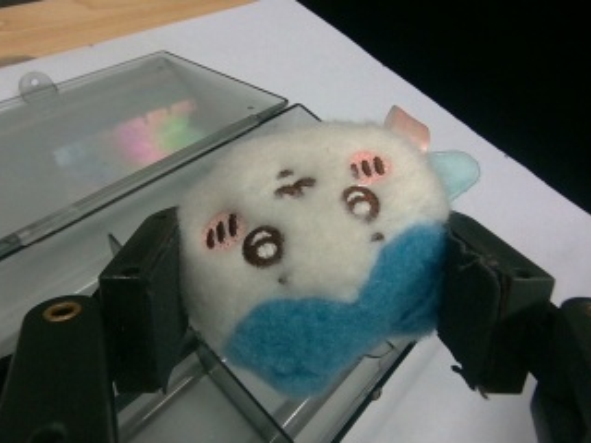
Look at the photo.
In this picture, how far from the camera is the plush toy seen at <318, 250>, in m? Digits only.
0.070
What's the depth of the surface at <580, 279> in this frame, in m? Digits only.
0.268
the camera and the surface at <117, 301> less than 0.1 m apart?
Yep.
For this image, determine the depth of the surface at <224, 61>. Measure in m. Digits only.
0.305
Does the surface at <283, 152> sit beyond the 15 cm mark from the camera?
Nope.
